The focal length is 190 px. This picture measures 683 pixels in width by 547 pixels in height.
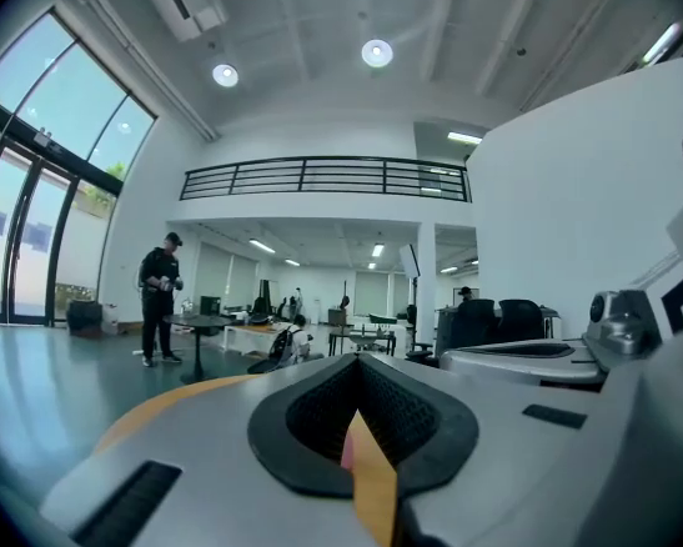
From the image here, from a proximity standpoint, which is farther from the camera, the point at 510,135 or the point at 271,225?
the point at 271,225

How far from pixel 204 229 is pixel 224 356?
3.211 metres

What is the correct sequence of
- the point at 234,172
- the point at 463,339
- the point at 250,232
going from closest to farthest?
the point at 463,339 < the point at 234,172 < the point at 250,232

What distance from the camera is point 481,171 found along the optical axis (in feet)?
7.285

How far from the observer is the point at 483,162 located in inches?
84.02

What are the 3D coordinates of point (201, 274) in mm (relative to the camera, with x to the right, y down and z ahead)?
(-3595, 57, 4310)

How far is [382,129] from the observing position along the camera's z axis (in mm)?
3102

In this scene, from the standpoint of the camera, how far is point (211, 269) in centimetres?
465.8

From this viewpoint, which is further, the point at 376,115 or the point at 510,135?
the point at 376,115

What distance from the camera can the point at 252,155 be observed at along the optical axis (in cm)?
327.4

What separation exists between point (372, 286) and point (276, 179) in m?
5.093

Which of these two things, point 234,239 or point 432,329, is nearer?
point 432,329

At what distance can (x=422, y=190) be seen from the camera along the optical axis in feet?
9.431

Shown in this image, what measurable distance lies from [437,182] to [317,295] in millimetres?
5578

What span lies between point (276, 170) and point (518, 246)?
396.3 cm

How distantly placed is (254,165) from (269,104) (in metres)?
1.540

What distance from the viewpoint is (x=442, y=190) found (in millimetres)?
2775

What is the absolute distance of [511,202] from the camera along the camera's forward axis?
5.668 ft

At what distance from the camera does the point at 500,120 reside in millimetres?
2574

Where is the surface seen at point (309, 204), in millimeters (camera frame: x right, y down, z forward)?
(-516, -1074, 2807)

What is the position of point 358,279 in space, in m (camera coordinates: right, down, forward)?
(0.658, 0.219, 7.103)

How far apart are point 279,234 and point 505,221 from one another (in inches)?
173.87

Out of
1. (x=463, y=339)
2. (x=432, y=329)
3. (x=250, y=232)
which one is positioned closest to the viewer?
(x=463, y=339)
